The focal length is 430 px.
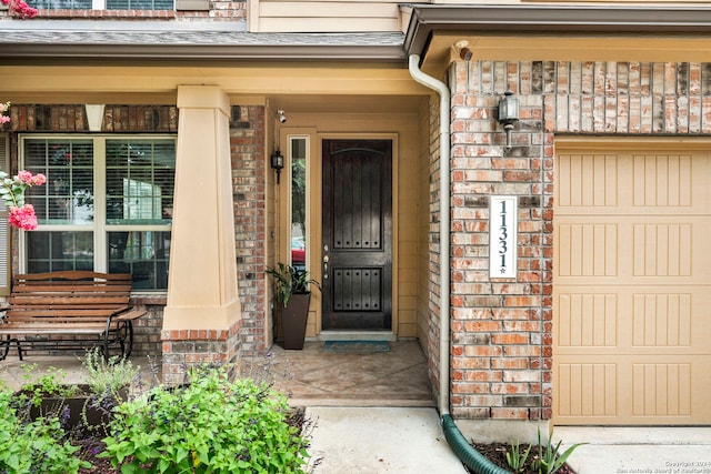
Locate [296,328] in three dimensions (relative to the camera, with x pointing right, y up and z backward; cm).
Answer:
(-65, -99, -468)

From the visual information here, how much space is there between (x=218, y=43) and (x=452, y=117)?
1.74 meters

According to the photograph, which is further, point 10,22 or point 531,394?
point 10,22

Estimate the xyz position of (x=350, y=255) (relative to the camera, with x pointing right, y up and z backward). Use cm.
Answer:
(-6, -23, -518)

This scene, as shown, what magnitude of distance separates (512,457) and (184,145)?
10.6ft

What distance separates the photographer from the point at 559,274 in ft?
10.4

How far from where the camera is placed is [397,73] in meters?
3.36

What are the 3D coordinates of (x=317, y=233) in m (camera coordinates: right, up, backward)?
(-0.46, 0.04, -5.12)

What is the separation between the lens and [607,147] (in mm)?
3068

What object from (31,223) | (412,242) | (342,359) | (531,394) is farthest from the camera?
(412,242)

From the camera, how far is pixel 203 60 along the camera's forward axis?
10.4 ft

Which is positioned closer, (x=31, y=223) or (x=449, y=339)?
(x=31, y=223)

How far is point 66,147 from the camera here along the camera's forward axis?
4539 mm

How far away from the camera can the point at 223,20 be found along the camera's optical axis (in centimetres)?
457

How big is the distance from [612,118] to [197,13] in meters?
4.11

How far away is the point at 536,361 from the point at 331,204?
2982mm

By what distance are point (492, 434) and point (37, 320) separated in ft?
14.5

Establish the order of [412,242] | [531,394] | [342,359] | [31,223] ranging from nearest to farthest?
[31,223], [531,394], [342,359], [412,242]

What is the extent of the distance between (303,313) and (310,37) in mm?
2766

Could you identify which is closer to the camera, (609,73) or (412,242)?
(609,73)

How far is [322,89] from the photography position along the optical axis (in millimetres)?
3426

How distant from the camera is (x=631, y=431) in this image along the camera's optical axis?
10.2 feet

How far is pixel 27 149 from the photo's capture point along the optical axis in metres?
4.54
